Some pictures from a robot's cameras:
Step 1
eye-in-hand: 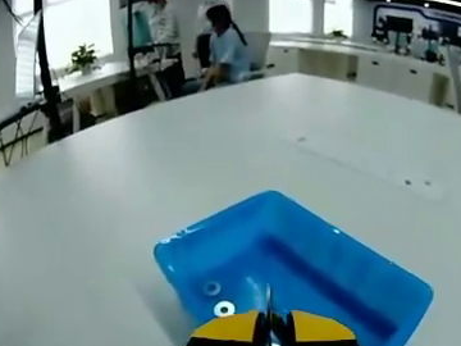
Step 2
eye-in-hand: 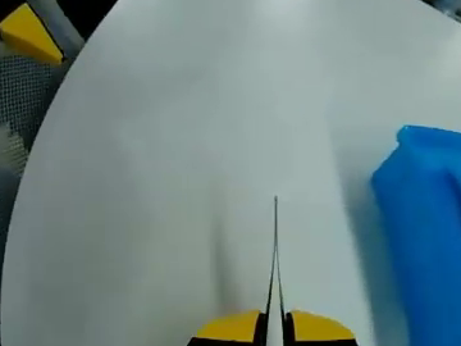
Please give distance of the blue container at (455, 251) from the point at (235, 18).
about 32.4 centimeters
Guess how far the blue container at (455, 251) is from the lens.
about 15.4 centimeters
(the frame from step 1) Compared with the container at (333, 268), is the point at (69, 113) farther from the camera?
yes
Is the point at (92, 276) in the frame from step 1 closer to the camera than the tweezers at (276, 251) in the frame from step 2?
no
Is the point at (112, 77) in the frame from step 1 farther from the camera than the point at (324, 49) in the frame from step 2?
yes
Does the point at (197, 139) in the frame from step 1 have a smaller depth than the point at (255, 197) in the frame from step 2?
no
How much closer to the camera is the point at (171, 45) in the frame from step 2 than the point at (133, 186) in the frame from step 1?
14.0 centimeters
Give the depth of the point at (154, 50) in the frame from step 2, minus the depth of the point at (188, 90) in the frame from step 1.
-201.7 centimeters
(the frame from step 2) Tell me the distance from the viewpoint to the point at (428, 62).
about 30.6 centimeters
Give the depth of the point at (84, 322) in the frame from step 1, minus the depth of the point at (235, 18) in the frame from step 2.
-9.0 centimeters
